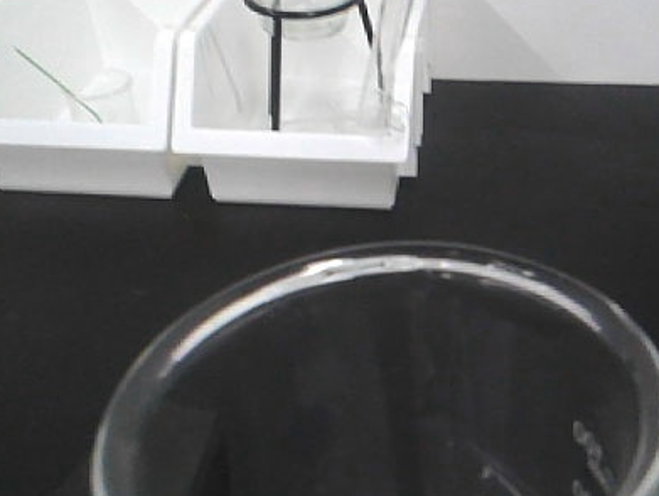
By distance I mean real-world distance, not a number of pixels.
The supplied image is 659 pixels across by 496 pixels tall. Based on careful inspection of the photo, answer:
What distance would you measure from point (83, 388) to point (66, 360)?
2.6 cm

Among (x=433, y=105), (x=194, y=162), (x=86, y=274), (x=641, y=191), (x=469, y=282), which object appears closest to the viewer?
(x=469, y=282)

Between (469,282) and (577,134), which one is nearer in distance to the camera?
(469,282)

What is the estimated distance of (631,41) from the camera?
0.692 m

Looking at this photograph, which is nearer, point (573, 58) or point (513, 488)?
point (513, 488)

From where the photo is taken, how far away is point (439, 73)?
738 mm

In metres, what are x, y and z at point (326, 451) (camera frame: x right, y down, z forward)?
(0.000, 0.029, 0.121)

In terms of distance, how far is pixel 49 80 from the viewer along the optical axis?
67.3 centimetres

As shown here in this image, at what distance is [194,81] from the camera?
553 millimetres

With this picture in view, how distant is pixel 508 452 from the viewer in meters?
0.121

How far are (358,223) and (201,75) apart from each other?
0.143 meters

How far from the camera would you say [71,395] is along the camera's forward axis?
45.6cm

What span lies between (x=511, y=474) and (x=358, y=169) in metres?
0.440

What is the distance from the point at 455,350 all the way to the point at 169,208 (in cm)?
48.8

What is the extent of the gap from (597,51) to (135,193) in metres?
0.402

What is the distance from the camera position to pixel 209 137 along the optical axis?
1.789 ft

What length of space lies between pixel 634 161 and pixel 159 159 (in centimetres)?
34.5

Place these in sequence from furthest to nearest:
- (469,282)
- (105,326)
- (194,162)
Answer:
(194,162) → (105,326) → (469,282)

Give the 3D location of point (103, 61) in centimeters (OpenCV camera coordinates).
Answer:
(-19.5, -16.3, 75.1)

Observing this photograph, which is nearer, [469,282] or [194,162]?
[469,282]

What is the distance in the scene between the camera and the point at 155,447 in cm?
9.6

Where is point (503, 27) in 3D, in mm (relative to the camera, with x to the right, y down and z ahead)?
(149, -189, 704)

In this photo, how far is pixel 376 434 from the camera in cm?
12.4
